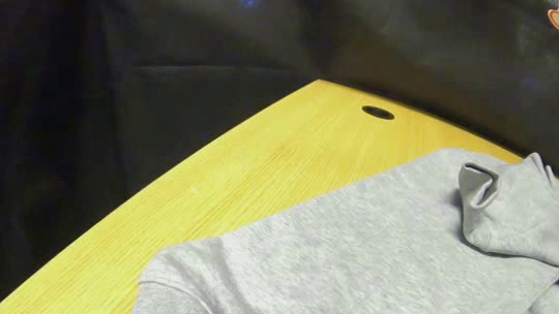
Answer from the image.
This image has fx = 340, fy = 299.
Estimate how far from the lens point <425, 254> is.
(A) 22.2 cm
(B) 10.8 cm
A
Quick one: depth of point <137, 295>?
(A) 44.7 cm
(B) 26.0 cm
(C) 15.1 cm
C
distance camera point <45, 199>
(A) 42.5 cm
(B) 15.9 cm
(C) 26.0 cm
A
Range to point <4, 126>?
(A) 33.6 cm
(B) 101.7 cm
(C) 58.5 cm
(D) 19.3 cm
A
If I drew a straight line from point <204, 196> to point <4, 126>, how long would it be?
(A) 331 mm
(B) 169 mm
A
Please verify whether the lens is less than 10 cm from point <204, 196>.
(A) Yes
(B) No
B
